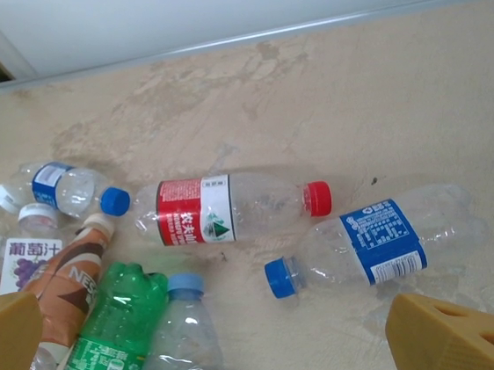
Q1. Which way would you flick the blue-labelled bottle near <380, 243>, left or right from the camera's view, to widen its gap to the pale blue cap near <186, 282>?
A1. right

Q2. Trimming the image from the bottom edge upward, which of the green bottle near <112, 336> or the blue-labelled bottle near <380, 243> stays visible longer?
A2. the blue-labelled bottle

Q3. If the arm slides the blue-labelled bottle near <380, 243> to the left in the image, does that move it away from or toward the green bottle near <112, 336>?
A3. toward

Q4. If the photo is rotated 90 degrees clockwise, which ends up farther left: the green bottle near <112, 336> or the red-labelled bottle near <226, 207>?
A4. the green bottle

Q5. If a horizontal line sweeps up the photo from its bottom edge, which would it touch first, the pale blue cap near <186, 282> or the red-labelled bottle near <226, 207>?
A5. the pale blue cap

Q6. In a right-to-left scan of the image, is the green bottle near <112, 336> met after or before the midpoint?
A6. after

